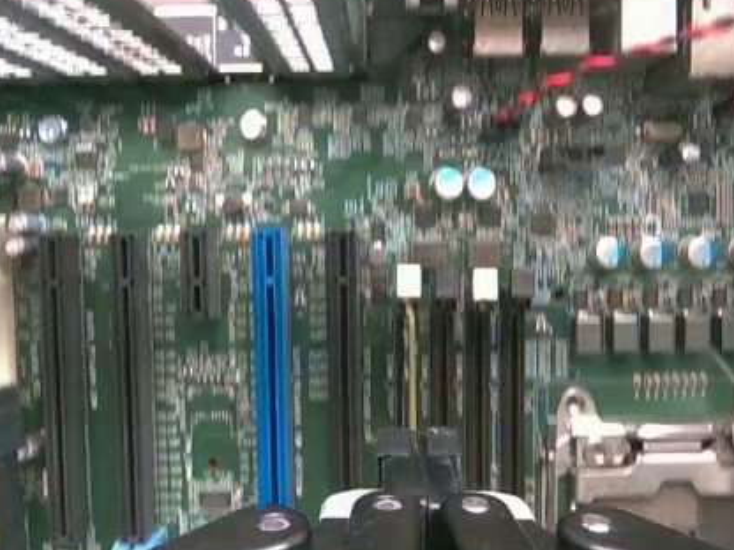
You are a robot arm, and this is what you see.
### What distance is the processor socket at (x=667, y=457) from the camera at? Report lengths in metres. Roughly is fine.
roughly 0.21 metres

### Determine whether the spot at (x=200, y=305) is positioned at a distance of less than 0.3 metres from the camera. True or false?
true

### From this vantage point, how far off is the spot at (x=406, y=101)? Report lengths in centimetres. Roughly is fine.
roughly 20 centimetres

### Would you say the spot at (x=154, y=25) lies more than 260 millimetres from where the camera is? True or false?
false

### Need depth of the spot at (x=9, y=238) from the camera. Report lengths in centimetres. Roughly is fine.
roughly 20 centimetres

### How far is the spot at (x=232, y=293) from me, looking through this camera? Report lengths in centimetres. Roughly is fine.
roughly 21 centimetres

